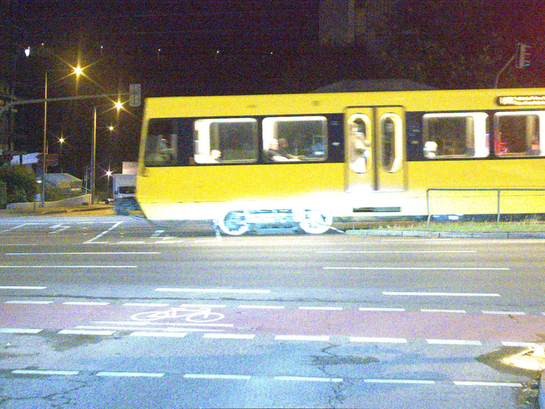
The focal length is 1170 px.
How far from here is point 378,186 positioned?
2805 cm

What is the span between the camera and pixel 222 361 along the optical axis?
10.0 m

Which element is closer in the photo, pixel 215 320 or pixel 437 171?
pixel 215 320

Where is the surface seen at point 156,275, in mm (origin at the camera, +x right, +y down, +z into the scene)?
(-1779, 1084, 17952)

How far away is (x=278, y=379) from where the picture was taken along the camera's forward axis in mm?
9094

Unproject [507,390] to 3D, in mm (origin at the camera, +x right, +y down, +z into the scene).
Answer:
(1787, 1401, 8874)

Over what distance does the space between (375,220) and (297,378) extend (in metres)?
20.0

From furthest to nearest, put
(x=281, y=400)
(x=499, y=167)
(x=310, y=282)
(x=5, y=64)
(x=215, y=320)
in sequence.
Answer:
(x=5, y=64) > (x=499, y=167) > (x=310, y=282) > (x=215, y=320) > (x=281, y=400)

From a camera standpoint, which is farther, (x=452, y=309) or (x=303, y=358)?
(x=452, y=309)

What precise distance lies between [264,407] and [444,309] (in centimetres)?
648

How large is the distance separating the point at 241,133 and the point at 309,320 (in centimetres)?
1599

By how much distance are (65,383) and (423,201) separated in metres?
20.0

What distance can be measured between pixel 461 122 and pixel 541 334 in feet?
53.7

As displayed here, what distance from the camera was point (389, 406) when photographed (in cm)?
812

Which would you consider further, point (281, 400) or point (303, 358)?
point (303, 358)

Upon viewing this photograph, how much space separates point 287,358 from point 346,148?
1957cm

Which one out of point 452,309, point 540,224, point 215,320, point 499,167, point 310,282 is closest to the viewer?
point 215,320

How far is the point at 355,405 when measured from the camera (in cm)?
819

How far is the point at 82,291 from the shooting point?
51.4 ft

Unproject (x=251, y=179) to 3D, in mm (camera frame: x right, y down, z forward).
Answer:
(-511, -604, 28279)

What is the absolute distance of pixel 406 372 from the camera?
9.54m

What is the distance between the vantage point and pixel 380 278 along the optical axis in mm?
17865

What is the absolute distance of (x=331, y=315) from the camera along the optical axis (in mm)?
13189
